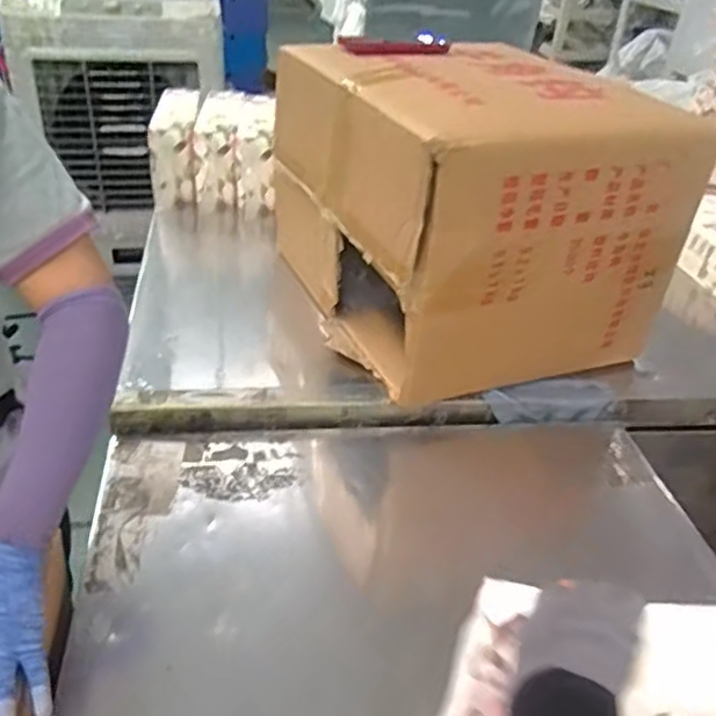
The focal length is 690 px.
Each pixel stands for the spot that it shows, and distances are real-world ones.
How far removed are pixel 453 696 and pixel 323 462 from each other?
385 millimetres

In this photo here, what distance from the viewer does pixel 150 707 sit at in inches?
24.05

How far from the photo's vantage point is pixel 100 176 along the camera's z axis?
202.9 cm

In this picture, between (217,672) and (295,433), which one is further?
(295,433)

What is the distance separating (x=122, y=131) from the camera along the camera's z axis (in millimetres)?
1979

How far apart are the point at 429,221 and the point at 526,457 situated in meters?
0.353

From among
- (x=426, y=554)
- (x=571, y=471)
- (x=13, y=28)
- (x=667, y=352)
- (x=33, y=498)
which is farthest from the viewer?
(x=13, y=28)

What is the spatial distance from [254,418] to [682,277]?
0.894 meters

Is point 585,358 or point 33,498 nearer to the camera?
point 33,498

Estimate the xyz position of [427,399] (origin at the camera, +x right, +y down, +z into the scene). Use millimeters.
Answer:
(94, 57, 941)

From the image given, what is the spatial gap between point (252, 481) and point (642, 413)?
0.574 metres

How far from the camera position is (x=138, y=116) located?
1963mm

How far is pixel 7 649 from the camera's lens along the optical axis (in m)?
0.555

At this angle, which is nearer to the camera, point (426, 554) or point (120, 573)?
point (120, 573)

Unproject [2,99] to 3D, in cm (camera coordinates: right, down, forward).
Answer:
(-32.1, -23.4, 62.2)

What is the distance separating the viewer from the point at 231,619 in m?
0.694

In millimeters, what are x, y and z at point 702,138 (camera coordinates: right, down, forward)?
(434, -276, 897)

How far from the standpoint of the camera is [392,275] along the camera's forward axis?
2.830 feet

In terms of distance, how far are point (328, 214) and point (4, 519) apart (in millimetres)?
617

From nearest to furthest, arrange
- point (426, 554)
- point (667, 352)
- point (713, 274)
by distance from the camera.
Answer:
point (426, 554)
point (667, 352)
point (713, 274)

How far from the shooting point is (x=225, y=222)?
57.11 inches

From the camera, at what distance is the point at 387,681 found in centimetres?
66.1

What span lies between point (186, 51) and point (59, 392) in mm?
1584
